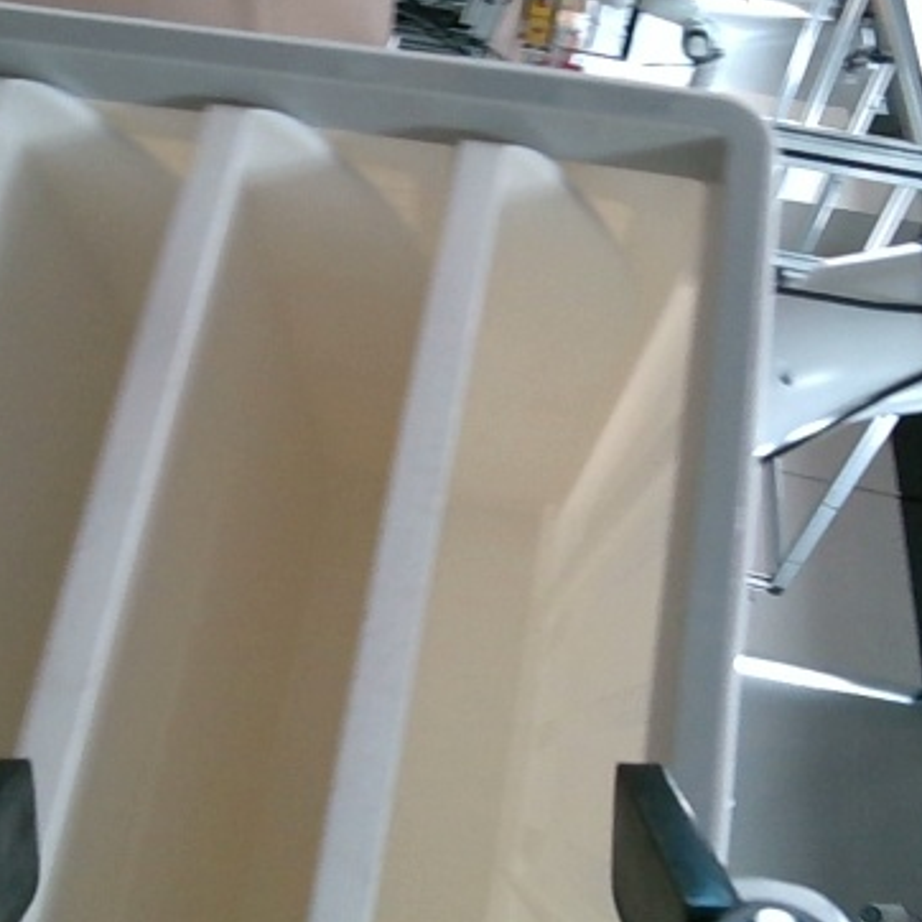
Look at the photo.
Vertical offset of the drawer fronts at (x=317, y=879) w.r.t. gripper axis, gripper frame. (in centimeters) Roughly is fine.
down: 3
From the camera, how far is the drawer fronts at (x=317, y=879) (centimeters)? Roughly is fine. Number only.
20
